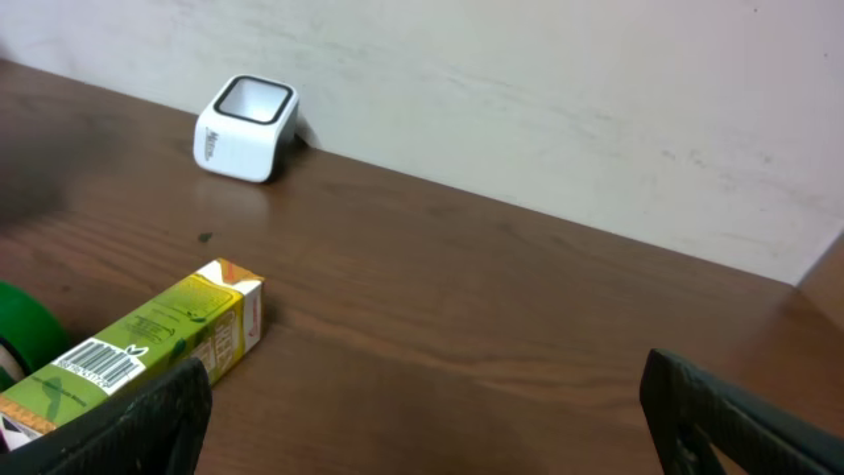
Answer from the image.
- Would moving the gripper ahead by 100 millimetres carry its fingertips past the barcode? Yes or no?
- yes
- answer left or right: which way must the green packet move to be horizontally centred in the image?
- right
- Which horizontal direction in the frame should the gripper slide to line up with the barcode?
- left
